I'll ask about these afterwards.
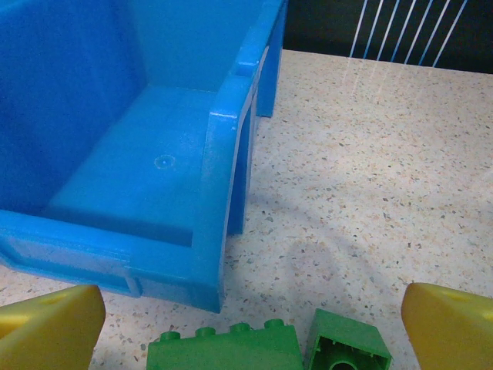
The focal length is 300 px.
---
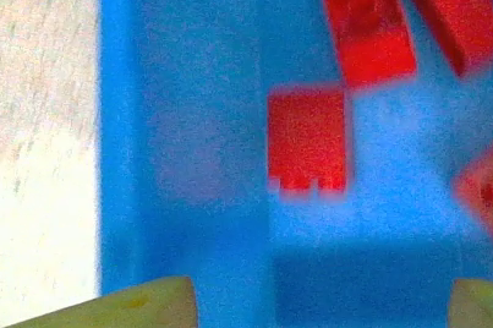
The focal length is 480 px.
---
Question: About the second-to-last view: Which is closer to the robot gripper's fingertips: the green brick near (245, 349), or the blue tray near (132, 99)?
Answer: The green brick.

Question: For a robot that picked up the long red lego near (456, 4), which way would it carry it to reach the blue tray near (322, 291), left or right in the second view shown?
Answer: Left.

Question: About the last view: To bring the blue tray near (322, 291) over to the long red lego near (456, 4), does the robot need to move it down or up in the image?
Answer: Up.

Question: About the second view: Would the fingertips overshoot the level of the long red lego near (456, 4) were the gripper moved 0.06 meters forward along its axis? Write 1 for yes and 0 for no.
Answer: 0

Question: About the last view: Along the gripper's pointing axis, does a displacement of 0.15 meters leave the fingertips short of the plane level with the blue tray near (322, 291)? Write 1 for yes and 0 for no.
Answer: 0

